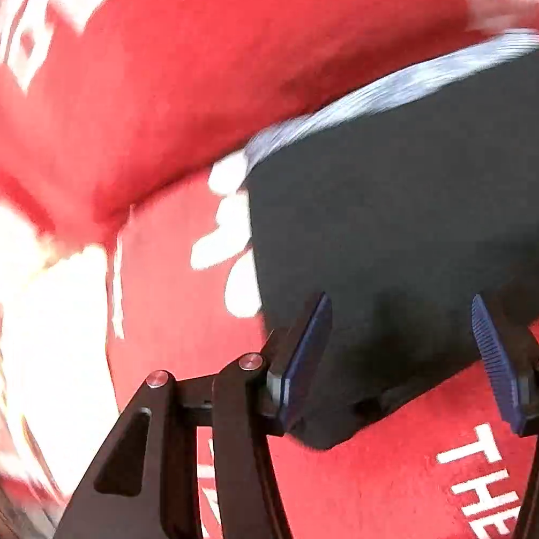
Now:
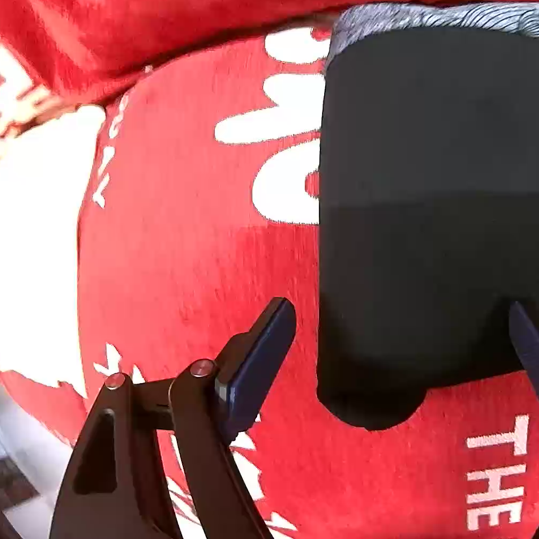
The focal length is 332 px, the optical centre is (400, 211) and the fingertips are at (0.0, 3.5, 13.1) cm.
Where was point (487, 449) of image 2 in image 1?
[461, 461]
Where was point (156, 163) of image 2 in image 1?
[155, 291]
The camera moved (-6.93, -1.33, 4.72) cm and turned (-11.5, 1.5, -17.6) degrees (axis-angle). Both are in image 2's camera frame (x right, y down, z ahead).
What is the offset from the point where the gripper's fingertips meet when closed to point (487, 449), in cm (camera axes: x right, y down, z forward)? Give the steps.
Match in image 1: (461, 461)
Lens distortion: too large to triangulate
Depth ~ 17.2 cm
Right of the camera ~ 5.8 cm
Down from the camera ~ 15.7 cm
Offset = (right, down, depth) - fingertips = (5.8, 15.7, 17.2) - (0.0, 3.5, 13.1) = (5.8, 12.2, 4.1) cm
Between the fingers? no
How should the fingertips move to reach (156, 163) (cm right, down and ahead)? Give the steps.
Match in image 1: (155, 291)
Lens distortion: too large to triangulate
Depth ~ 23.2 cm
Right of the camera ~ -21.5 cm
Down from the camera ~ -4.3 cm
Offset = (right, down, depth) - fingertips = (-21.5, -4.3, 23.2) - (0.0, 3.5, 13.1) = (-21.5, -7.8, 10.1) cm
Between the fingers? no
